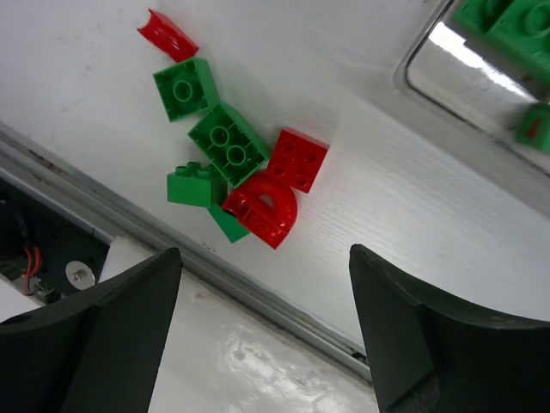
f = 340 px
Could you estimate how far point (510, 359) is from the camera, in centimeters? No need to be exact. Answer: 5 centimeters.
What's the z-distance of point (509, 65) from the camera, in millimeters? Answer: 187 millimeters.
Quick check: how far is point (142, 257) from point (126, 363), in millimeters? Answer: 202 millimeters.
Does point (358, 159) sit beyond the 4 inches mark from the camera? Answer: Yes.
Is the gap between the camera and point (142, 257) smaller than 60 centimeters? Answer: Yes.
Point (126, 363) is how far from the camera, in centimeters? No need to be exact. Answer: 10 centimeters.
